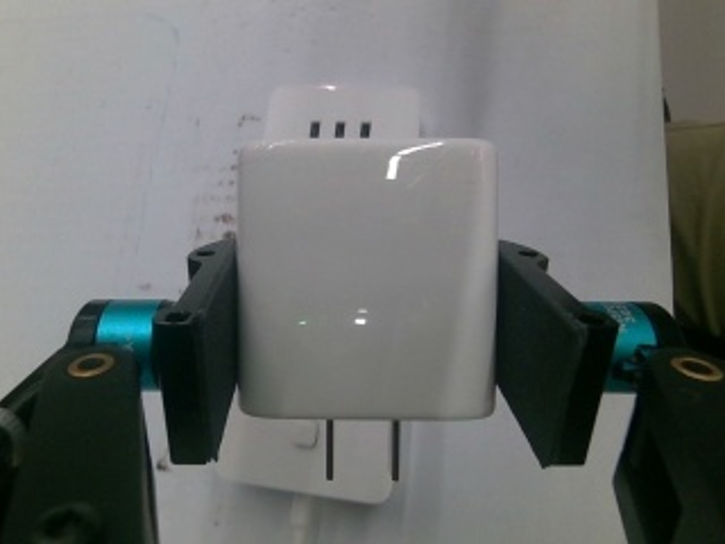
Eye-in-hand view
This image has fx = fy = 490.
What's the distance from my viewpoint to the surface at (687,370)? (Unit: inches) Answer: I'd say 2.9in.
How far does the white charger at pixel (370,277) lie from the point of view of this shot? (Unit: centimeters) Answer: 9.0cm.
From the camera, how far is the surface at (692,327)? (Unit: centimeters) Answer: Roughly 43.4cm.
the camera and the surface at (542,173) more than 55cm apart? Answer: No.
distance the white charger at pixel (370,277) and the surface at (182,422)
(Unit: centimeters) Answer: Straight line: 4.0cm.
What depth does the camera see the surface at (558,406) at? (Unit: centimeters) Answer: Somewhere near 7.8cm.
